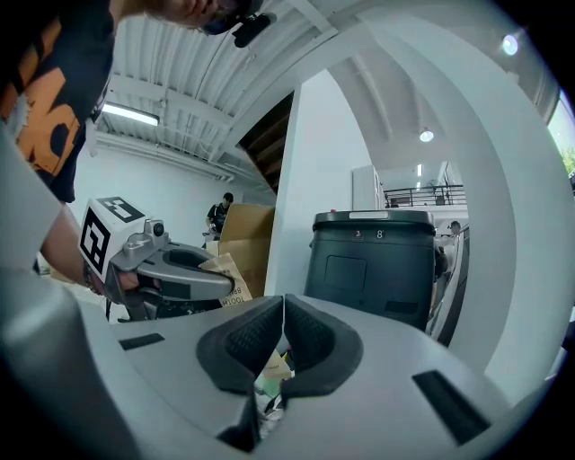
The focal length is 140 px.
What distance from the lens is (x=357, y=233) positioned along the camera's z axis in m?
0.481

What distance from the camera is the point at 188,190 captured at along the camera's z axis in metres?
2.682

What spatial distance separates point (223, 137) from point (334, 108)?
1642 mm

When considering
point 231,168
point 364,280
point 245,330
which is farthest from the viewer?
point 231,168

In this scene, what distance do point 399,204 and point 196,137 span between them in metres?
6.701

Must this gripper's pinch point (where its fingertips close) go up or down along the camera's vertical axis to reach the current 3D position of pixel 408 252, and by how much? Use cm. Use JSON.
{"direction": "down", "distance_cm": 3.0}

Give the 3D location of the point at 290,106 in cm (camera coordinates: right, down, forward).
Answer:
(4.9, -145.5, 130.5)

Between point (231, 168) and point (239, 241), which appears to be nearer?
point (239, 241)

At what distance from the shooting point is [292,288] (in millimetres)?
779

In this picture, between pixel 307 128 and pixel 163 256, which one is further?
pixel 307 128

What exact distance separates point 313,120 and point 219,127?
1706 mm

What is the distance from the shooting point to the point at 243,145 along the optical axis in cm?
201.5

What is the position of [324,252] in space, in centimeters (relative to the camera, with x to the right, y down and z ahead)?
(16.1, 10.8, 55.3)

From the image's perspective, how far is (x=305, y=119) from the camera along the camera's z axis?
891 mm

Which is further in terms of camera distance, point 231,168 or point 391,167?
point 391,167

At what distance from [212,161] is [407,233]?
3108mm

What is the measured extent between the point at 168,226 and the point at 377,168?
711.9cm

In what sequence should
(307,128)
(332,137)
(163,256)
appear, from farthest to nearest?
1. (332,137)
2. (307,128)
3. (163,256)

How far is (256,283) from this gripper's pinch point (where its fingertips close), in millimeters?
832

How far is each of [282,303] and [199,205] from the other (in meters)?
3.509

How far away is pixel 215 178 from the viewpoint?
3033mm

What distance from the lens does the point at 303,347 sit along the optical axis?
75mm

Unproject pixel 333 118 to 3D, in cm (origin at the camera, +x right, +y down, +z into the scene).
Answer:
(54.7, -126.9, 127.0)

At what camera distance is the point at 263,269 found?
2.965 feet

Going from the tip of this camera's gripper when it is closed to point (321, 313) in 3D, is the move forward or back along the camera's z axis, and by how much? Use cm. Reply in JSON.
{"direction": "back", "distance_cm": 3.5}

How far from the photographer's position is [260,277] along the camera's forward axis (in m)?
0.875

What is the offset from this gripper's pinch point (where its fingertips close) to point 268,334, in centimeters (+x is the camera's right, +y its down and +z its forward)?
(-0.6, 2.4, -2.5)
